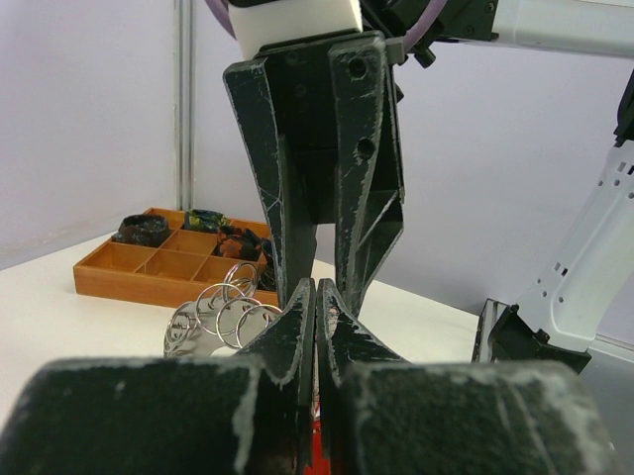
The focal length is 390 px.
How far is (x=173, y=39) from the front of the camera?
80.4 cm

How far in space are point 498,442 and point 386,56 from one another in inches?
6.53

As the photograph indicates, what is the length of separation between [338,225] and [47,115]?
2.207ft

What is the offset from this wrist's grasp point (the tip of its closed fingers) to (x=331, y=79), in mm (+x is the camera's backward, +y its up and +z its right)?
(-14, 86, 6)

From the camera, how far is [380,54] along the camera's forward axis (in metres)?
0.155

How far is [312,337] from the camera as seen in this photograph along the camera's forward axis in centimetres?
9.2

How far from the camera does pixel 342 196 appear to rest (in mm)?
169

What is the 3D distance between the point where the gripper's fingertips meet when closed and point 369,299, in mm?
549

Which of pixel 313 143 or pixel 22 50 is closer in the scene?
pixel 313 143

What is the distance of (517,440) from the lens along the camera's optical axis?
30mm

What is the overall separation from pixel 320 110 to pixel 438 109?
21.75 inches

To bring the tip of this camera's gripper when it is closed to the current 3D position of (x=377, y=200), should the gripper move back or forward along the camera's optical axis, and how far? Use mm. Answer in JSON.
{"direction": "forward", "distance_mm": 50}

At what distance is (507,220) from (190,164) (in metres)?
0.706

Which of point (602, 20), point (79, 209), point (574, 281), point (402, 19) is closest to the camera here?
point (402, 19)

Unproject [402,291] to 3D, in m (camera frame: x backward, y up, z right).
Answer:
(-0.727, -0.103, 0.149)

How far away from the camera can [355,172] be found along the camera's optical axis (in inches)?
6.62

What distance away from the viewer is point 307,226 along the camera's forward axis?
21.1 cm

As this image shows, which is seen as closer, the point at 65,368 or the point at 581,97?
the point at 65,368

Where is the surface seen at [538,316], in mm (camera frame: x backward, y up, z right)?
(-382, -79, 215)

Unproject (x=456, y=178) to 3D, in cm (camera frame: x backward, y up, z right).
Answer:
(-69.3, 10.5, 23.9)

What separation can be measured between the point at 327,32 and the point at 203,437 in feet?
0.564

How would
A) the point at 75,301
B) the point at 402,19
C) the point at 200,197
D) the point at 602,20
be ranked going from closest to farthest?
the point at 402,19 → the point at 602,20 → the point at 75,301 → the point at 200,197

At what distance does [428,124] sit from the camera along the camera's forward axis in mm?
683

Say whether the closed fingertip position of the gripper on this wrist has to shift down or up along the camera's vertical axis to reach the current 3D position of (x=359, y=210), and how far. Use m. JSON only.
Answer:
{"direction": "up", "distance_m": 0.031}

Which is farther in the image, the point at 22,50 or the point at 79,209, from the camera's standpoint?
the point at 79,209

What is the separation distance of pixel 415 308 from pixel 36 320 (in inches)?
22.50

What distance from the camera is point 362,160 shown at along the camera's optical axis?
168mm
